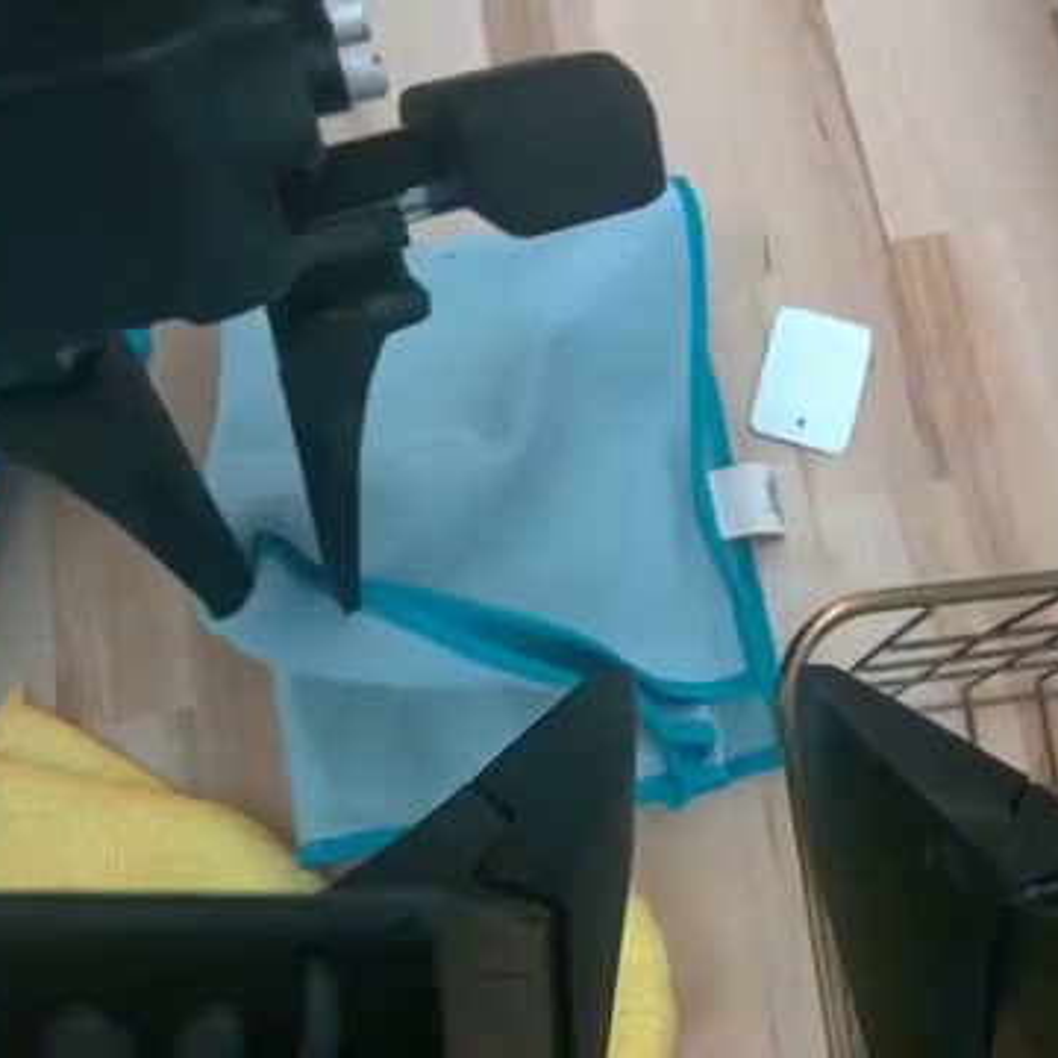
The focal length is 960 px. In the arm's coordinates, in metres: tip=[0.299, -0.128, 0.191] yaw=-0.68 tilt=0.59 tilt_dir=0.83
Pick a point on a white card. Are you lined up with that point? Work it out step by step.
White card: at (809, 374)
Spot straight below the gripper: (631, 737)
Error right in the image: about 0.062 m
Error up in the image: about 0.125 m
Image right, in the arm's axes = (cos(yaw), sin(yaw)) = (cos(-0.68), sin(-0.68)) = (0.778, -0.629)
Image up, in the arm's axes = (-sin(yaw), cos(yaw)) = (0.629, 0.778)
Move = error right * image right + error up * image up = 0.062 * (0.778, -0.629) + 0.125 * (0.629, 0.778) = (0.127, 0.058) m
Goal = tip + move = (0.299, -0.128) + (0.127, 0.058) = (0.426, -0.070) m
Length of the move = sqrt(0.127^2 + 0.058^2) = 0.140 m
Lined up (within 0.02 m)? 0.140 >= 0.02, so no
